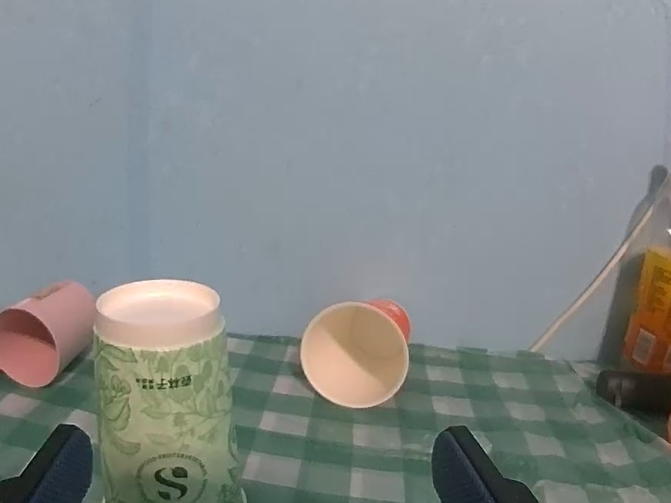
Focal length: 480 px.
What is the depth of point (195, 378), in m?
0.202
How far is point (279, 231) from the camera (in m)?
0.448
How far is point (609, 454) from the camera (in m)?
0.293
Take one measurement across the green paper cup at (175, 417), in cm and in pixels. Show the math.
Real span ≈ 6.5 cm
Endpoints: (97, 424), (233, 413)
Span in pixels = √((233 − 97)² + (424 − 413)²) = 136 px
